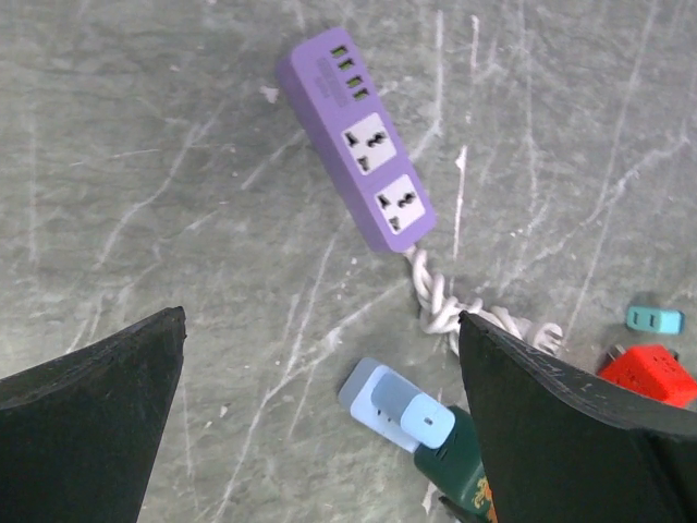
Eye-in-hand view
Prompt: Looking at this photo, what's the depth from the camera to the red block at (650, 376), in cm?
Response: 47.2cm

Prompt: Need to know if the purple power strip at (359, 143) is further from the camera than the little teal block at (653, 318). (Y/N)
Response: N

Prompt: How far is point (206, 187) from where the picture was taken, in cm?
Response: 30.9cm

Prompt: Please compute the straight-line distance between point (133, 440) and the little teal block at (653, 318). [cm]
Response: 56.6cm

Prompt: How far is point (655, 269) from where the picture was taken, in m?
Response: 0.568m

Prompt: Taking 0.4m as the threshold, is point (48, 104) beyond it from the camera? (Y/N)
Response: N

